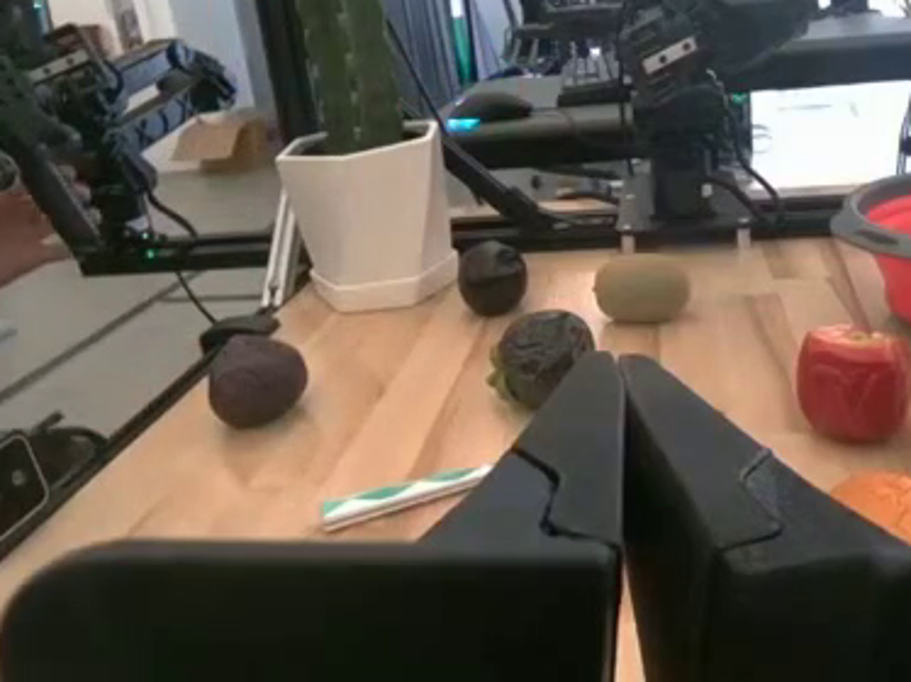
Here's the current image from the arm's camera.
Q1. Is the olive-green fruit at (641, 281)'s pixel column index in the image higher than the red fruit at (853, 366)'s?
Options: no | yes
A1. no

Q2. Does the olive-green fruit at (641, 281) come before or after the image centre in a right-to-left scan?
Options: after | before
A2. before

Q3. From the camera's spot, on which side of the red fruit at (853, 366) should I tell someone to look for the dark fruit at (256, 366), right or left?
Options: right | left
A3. left

